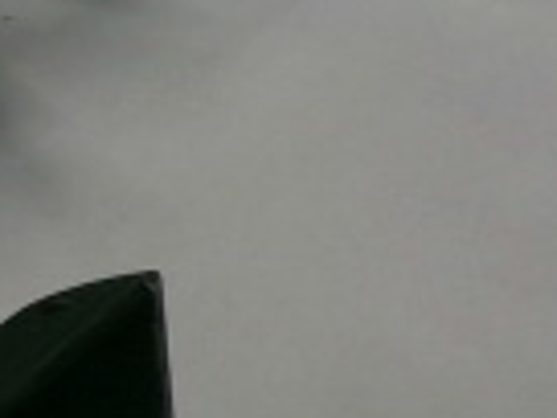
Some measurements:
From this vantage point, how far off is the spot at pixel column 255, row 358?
22.9 cm

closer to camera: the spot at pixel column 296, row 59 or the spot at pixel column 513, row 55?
the spot at pixel column 513, row 55

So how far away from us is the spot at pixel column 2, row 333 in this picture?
8.7 cm

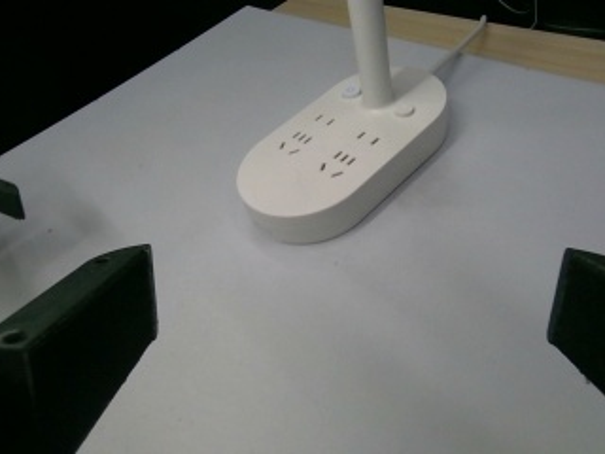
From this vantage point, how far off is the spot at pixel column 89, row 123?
47.1 cm

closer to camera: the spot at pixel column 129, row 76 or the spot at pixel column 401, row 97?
the spot at pixel column 401, row 97

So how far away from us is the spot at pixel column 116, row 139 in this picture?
43.5 cm

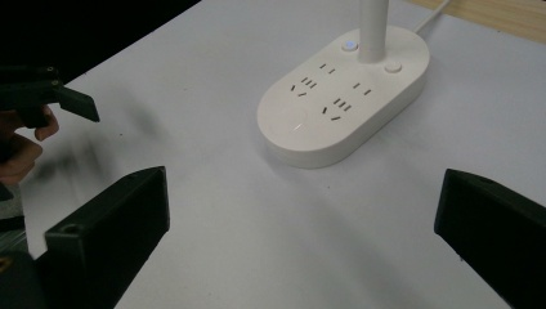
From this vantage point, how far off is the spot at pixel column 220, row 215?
24.8 cm

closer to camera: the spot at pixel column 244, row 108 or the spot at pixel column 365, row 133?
the spot at pixel column 365, row 133

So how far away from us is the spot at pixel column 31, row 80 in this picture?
25.9 cm

